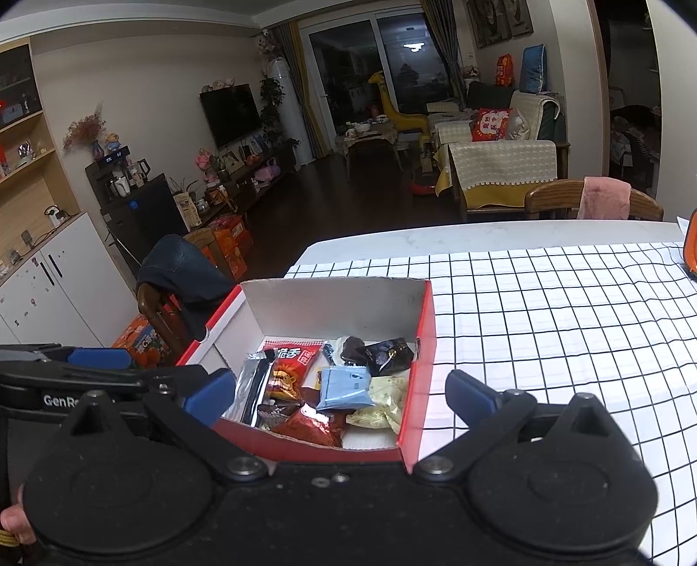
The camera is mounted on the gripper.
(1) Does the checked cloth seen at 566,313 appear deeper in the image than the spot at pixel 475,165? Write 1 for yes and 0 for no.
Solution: 0
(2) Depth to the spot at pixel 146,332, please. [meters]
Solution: about 1.622 m
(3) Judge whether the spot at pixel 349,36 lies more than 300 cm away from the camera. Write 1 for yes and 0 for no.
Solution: 1
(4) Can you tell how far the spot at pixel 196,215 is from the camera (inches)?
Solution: about 96.0 in
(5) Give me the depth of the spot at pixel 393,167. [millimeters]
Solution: about 3372 mm
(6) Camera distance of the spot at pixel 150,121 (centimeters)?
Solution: about 215.5 cm
